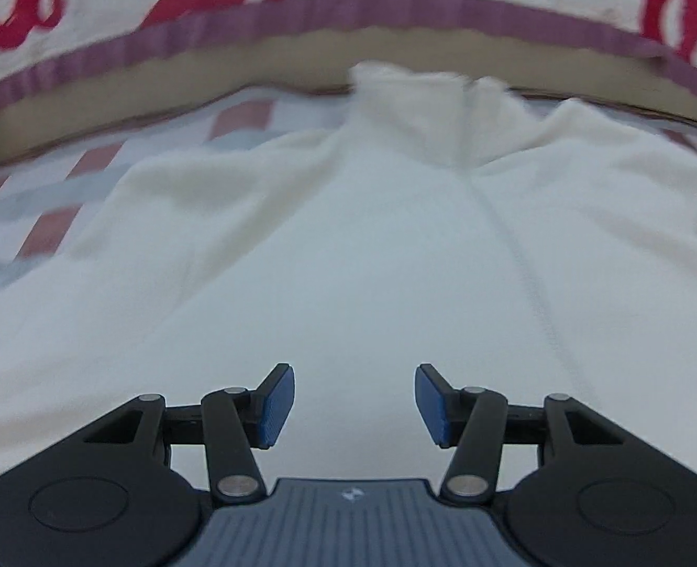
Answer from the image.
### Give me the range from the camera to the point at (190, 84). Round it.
43 cm

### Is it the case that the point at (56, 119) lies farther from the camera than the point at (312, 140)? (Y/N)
Y

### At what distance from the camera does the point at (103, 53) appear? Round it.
37 cm

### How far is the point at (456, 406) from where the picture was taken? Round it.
10 cm

